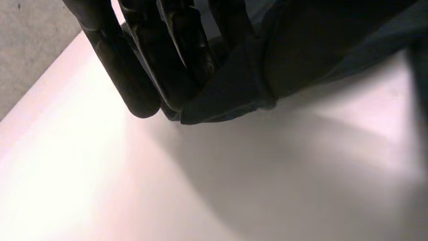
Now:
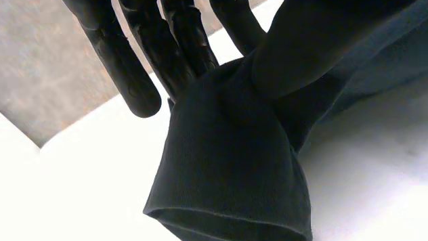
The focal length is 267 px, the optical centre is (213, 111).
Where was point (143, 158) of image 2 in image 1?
[117, 159]
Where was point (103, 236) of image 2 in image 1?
out of view
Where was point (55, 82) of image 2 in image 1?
out of view
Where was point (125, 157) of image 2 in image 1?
[84, 167]
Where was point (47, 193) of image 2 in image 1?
out of view
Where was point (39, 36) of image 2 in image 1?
out of view
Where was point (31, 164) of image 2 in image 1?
out of view
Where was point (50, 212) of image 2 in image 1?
out of view
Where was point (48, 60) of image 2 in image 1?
out of view
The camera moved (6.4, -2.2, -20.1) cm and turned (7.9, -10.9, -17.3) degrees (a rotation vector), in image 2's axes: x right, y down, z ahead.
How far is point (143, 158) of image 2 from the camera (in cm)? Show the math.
Match in image 1: (117, 159)
Lens distortion: small
With the camera's turn undone = (117, 159) rotated by (-7.9, 10.9, 17.3) degrees = (154, 171)
Shift in y = 171 − 158 = 13 px
Pixels from centre = 171 − 111 = 60 px
Depth = (focal length × move down − pixels from centre × move ahead) ÷ shift = (267 × (-2.2) − 60 × (-20.1)) ÷ 13 = (-587.4 − (-1206)) ÷ 13 = 618.6 ÷ 13 = 47.6 cm
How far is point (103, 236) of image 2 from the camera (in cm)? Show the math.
Match in image 1: out of view, so can't triangulate
Estimated depth ≈ 38.2 cm
